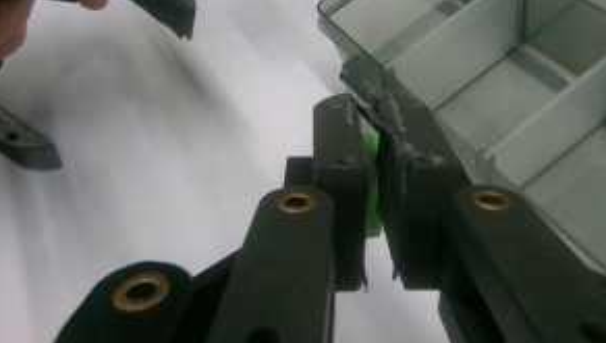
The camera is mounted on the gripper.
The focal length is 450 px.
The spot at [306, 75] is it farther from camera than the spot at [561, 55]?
yes
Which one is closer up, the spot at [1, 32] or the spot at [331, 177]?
the spot at [331, 177]
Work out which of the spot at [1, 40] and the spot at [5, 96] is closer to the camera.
the spot at [1, 40]
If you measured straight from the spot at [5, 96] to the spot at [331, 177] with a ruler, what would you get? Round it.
roughly 0.32 m
